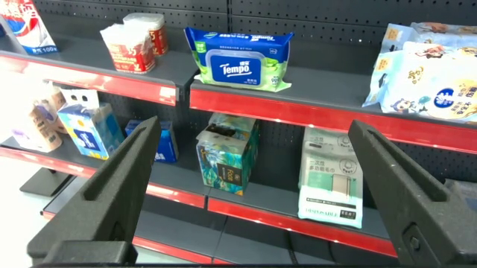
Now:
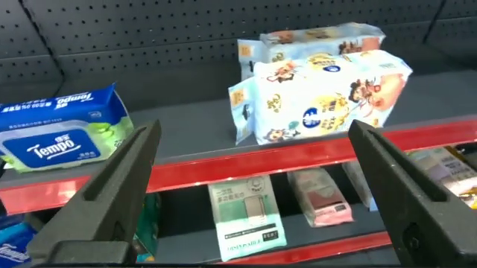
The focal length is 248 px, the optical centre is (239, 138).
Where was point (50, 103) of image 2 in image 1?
[247, 37]
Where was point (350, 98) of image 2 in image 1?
out of view
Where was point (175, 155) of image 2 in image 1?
[311, 100]
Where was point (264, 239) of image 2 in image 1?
[341, 215]
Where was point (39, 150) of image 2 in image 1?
[226, 68]
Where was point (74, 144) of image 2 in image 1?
[248, 70]
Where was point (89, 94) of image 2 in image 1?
[271, 37]
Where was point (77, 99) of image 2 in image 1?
[265, 38]
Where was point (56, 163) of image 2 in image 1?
[229, 81]
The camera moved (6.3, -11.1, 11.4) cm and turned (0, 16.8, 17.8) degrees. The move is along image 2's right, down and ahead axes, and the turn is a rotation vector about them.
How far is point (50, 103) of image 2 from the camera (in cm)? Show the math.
In image 1: (247, 37)
Lens distortion: small
Corrected for the turn = (247, 37) rotated by (0, -16.8, -17.8) degrees = (140, 46)
Shift in x = 140 − 50 = 90 px
Pixels from centre = 140 − 239 = -99 px
Depth = (focal length × move right − pixels from centre × move ahead) ÷ shift = (248 × 6.3 − (-99) × 11.4) ÷ 90 = (1562.4 − (-1128.6)) ÷ 90 = 2691 ÷ 90 = 29.9 cm
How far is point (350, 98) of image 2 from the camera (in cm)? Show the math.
In image 1: out of view, so can't triangulate
Depth ≈ 33.8 cm
